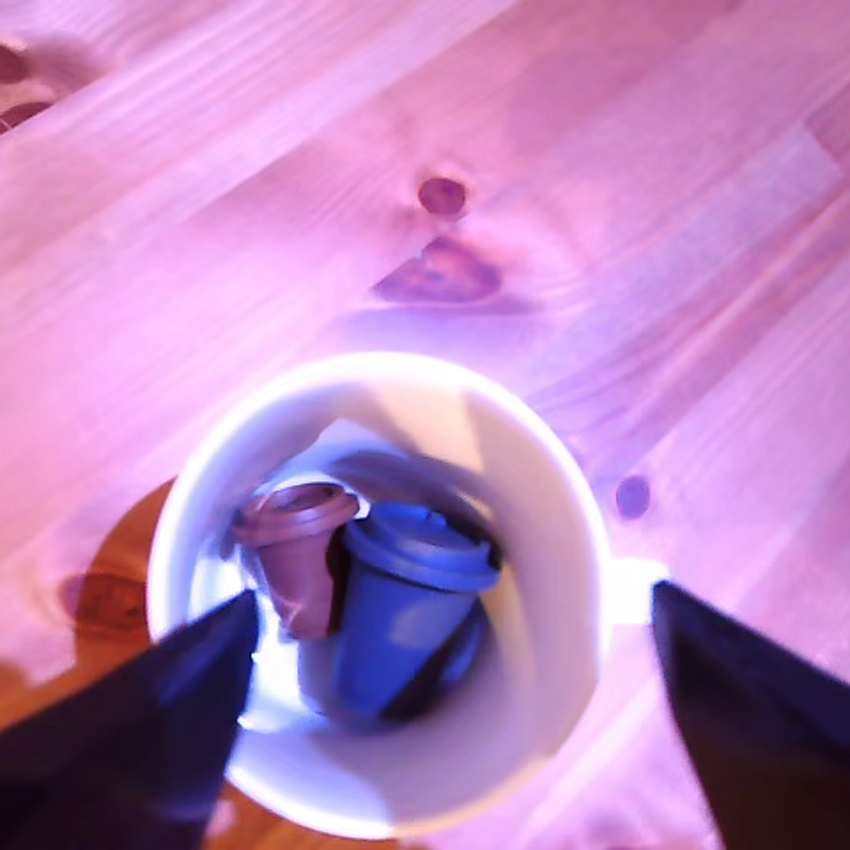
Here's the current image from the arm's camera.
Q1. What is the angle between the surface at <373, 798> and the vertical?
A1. 8 degrees

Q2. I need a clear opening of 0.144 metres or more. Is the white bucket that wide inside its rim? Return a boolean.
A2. false

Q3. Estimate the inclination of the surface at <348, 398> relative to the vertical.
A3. 7 degrees

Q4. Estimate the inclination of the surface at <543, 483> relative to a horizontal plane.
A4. 79 degrees

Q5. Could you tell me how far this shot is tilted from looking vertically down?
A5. 19 degrees

